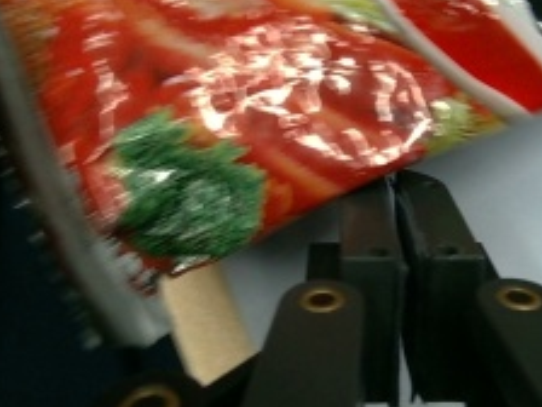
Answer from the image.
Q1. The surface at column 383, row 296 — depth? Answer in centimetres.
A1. About 7.4 cm.

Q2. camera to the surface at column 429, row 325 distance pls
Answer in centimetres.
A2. About 7.5 cm.

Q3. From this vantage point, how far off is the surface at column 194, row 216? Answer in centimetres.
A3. About 9.9 cm.

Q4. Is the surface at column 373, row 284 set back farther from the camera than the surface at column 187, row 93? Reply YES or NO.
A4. NO.

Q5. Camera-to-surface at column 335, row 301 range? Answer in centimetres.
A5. About 6.9 cm.

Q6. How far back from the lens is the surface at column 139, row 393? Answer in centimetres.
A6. About 6.0 cm.

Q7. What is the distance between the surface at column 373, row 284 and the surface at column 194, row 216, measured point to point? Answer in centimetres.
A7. About 3.9 cm.

